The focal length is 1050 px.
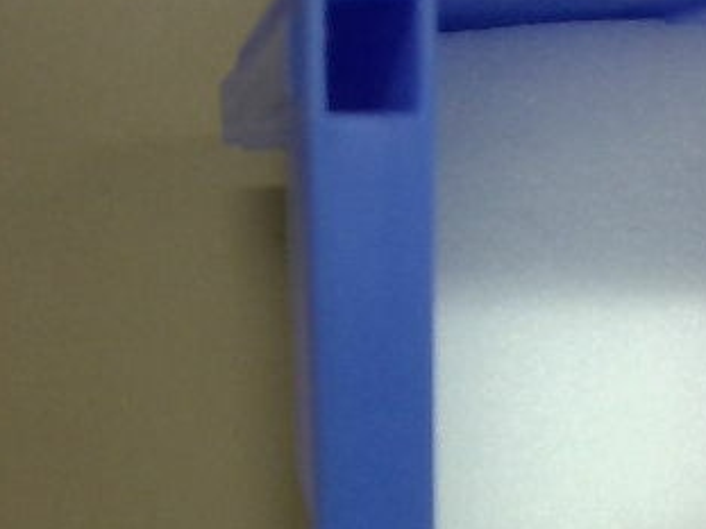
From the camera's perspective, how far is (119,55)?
26.5 centimetres

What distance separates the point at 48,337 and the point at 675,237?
0.16m

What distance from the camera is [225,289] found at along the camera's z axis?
272 mm

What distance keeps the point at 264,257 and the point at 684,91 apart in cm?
11.3

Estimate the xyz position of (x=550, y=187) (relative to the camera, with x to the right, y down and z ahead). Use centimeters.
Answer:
(5.0, -1.9, 27.0)

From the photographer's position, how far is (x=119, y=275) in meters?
0.27

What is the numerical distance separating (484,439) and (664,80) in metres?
0.10

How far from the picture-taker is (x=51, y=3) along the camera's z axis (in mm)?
263

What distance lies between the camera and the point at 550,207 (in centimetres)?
27.0

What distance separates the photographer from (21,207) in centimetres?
26.6

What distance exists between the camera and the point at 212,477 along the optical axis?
0.28 metres

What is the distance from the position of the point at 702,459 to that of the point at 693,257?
0.05 m

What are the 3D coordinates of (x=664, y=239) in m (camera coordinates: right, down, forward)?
(0.079, -0.006, 0.274)

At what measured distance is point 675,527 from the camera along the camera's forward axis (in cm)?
27.8

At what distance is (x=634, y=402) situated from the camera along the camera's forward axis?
276mm

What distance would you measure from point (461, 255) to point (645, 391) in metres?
0.06

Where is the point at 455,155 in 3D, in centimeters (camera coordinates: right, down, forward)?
(2.5, -2.7, 26.7)

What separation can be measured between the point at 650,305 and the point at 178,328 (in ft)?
0.40
